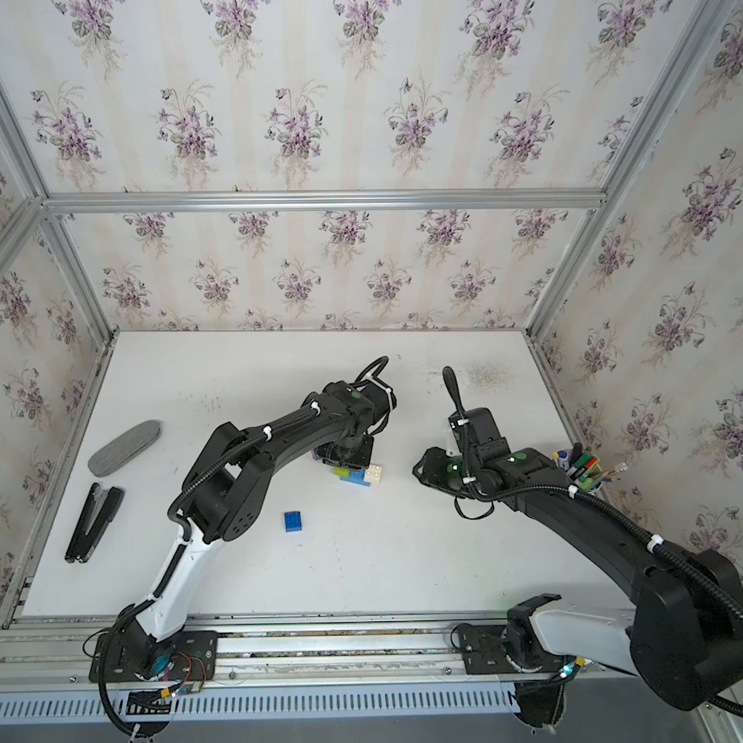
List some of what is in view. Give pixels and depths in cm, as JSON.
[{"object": "dark blue square lego brick", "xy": [293, 518], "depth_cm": 87.7}, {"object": "aluminium mounting rail", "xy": [252, 643], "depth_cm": 76.5}, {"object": "grey fabric pencil case", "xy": [117, 451], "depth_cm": 94.6}, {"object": "white vented cable duct", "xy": [65, 709], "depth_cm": 69.7}, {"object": "pink pen holder cup", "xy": [585, 471], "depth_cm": 84.8}, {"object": "black stapler", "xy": [103, 506], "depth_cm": 88.0}]
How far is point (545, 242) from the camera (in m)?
1.07
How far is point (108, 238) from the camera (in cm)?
103.6
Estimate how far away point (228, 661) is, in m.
0.75
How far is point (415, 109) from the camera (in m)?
0.87
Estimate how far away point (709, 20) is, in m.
0.72
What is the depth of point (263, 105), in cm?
85.7
